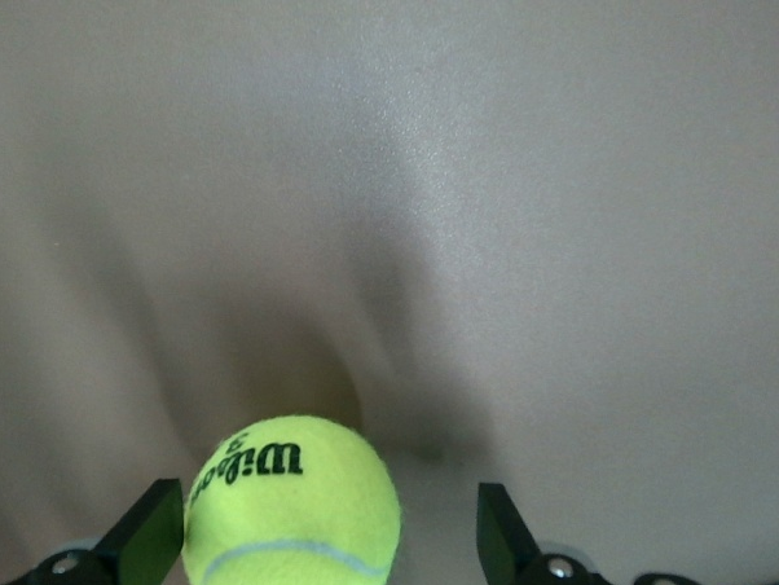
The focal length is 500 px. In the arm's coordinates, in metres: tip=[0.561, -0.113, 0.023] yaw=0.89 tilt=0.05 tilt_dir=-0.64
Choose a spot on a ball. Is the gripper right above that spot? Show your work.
Ball: pixel (293, 515)
Going straight down, the gripper lands at: (335, 494)
Error right in the image ≈ -0.010 m
Error up in the image ≈ 0.010 m (measured in the arm's xy plane; from this camera angle, the point appears below the landing spot)
Image right, in the arm's axes = (cos(yaw), sin(yaw)) = (cos(0.89), sin(0.89)) = (0.629, 0.777)
Image up, in the arm's axes = (-sin(yaw), cos(yaw)) = (-0.777, 0.629)
Move = error right × image right + error up × image up = -0.010 × (0.629, 0.777) + 0.010 × (-0.777, 0.629) = (-0.014, -0.001) m
New position = tip + move = (0.561, -0.113) + (-0.014, -0.001) = (0.547, -0.114) m
Distance to move = √((-0.014)² + (-0.001)²) = 0.014 m
Lined up (within 0.02 m)? 0.014 < 0.02, so yes
